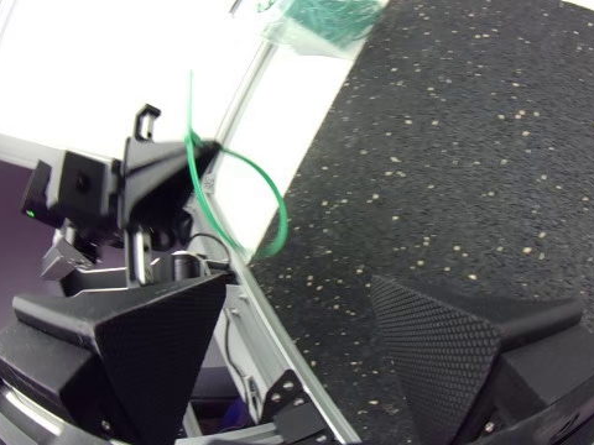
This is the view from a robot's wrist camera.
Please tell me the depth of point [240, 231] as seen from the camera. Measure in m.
~0.59 meters.

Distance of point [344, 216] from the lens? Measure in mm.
~360 millimeters.

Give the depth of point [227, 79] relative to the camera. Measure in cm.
~67 centimeters.

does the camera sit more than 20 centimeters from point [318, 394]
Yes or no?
Yes.

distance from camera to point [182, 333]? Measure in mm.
~72 millimeters.

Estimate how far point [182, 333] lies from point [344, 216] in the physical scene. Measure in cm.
~31 centimeters.

